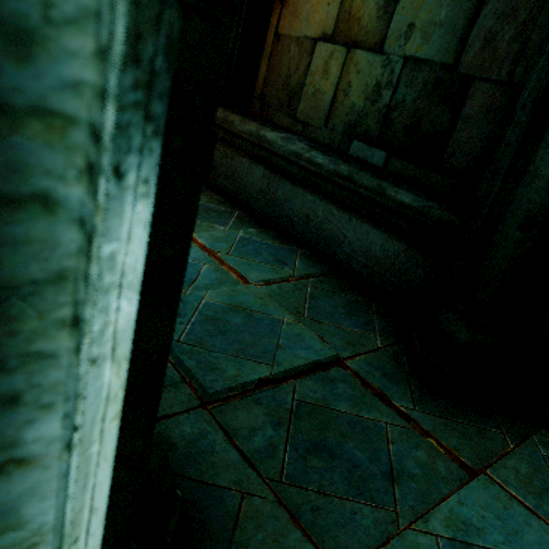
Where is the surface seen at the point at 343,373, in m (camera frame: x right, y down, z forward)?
(0.39, 0.58, 2.89)

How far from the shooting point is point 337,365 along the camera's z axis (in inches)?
115

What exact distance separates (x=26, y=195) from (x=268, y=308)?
3.00 meters

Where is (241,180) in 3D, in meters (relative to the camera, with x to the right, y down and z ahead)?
(-0.39, -1.05, 5.27)

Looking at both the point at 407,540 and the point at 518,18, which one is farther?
the point at 518,18

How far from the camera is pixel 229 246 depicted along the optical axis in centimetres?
400

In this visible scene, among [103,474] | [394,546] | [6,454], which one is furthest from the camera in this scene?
[394,546]

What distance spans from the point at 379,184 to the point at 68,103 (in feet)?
12.3

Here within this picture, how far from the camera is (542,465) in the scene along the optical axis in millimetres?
2521

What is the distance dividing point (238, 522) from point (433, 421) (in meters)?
1.32

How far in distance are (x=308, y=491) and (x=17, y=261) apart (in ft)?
6.75

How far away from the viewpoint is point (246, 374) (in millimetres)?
2513

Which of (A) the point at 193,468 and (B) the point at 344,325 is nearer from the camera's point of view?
(A) the point at 193,468

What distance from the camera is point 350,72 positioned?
4.45m

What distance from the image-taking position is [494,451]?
2583mm

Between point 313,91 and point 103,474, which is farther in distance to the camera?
point 313,91

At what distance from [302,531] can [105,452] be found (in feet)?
5.39

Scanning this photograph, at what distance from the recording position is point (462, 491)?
2211 millimetres

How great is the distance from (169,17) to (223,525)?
6.03ft

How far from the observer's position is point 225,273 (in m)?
3.66

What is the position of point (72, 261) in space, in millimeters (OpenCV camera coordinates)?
(-108, -7, 246)

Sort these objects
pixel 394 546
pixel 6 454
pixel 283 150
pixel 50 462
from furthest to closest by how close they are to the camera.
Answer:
pixel 283 150
pixel 394 546
pixel 50 462
pixel 6 454

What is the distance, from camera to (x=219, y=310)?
302 cm
